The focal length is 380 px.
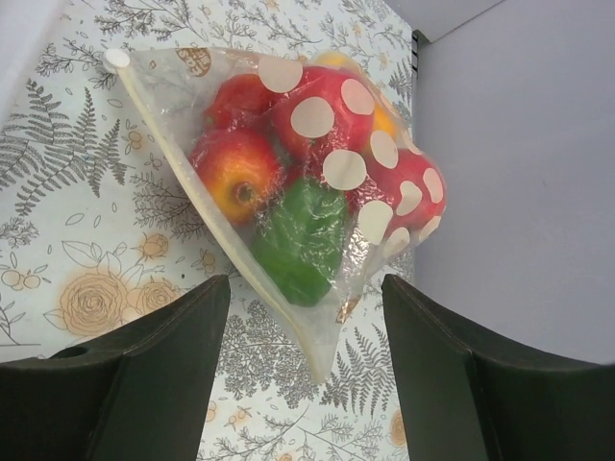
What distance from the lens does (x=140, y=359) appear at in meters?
0.073

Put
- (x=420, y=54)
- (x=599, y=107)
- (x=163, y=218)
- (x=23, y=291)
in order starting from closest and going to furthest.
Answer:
(x=23, y=291)
(x=163, y=218)
(x=599, y=107)
(x=420, y=54)

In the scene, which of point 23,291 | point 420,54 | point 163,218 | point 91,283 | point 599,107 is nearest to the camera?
point 23,291

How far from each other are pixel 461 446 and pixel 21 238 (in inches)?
10.22

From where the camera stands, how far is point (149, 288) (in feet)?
0.899

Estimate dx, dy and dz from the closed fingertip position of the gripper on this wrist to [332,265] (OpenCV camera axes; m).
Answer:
(0.017, 0.001, 0.093)

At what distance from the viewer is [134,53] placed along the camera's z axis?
0.946 feet

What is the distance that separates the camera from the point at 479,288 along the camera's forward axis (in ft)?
1.556

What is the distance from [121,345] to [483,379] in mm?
71

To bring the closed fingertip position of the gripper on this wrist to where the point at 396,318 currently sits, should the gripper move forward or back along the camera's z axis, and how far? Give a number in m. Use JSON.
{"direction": "back", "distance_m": 0.023}

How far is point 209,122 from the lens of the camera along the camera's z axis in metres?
0.277

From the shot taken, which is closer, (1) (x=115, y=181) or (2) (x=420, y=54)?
(1) (x=115, y=181)

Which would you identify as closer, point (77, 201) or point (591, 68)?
point (77, 201)

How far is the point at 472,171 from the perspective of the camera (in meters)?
0.519

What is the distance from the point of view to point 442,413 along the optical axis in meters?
0.083

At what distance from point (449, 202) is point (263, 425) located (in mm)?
382

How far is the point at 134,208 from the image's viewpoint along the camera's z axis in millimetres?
275

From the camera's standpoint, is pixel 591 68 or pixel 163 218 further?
pixel 591 68

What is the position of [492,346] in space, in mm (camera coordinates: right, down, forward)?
(38, 23, 78)

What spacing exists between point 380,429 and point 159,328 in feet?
1.310

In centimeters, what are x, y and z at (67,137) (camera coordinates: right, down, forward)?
(-16.2, -6.5, 25.2)

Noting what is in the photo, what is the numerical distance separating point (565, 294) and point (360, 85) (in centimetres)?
32.4

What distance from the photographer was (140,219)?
27.7 centimetres

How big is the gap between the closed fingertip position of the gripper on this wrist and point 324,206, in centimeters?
10.2

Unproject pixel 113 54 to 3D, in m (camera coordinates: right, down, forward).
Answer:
(-0.140, -0.131, 0.271)

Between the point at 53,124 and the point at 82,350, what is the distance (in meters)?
0.232

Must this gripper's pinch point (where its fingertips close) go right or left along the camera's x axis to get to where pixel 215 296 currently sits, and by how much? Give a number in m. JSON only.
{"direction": "left", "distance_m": 0.030}
